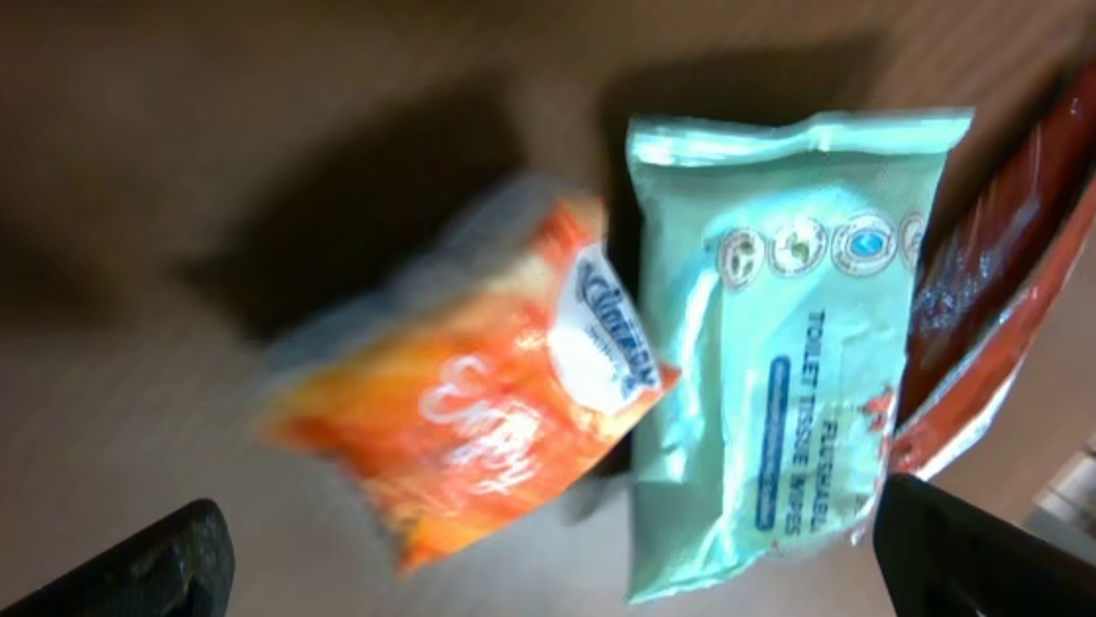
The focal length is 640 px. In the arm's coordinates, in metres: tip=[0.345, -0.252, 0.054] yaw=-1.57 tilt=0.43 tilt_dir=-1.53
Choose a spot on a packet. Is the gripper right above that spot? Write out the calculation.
Packet: at (786, 207)
Spot straight below the gripper: (473, 442)
Gap right in the picture: about 0.080 m
Gap up in the picture: about 0.034 m
Picture right, in the arm's axes = (cos(yaw), sin(yaw)) = (cos(-1.57), sin(-1.57)) = (0.001, -1.000)
Picture up, in the arm's axes = (-sin(yaw), cos(yaw)) = (1.000, 0.001)
Move = gap right * picture right + gap up * picture up = 0.080 * (0.001, -1.000) + 0.034 * (1.000, 0.001) = (0.034, -0.080) m
Goal = tip + move = (0.345, -0.252) + (0.034, -0.080) = (0.379, -0.332) m
Length of the move = sqrt(0.034^2 + (-0.080)^2) = 0.087 m
Lined up (within 0.02 m)? 0.087 >= 0.02, so no
